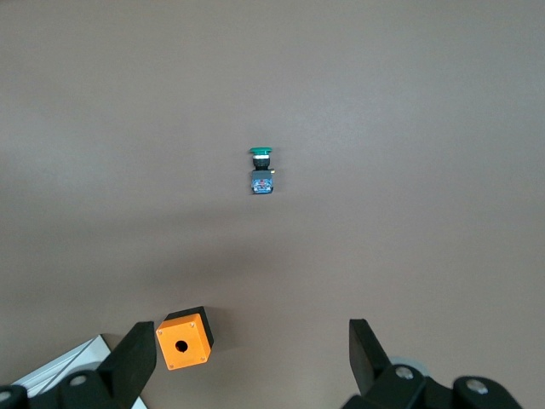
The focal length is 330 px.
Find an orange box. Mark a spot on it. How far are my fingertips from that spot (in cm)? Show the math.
Where the fingertips would meet: pixel (252, 325), depth ≈ 16.4 cm
Orange box: pixel (184, 334), depth ≈ 57.0 cm
Forward = object depth − fingertip depth = 57.0 − 16.4 = 40.6 cm
Right of the fingertips ≈ -14.6 cm
Down from the fingertips ≈ 16.3 cm
Straight-line distance = √(forward² + right² + down²) = √(40.6² + (-14.6)² + 16.3²) = 46.1 cm
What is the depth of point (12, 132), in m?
0.59
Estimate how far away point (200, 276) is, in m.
0.62
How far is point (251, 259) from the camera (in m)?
0.61
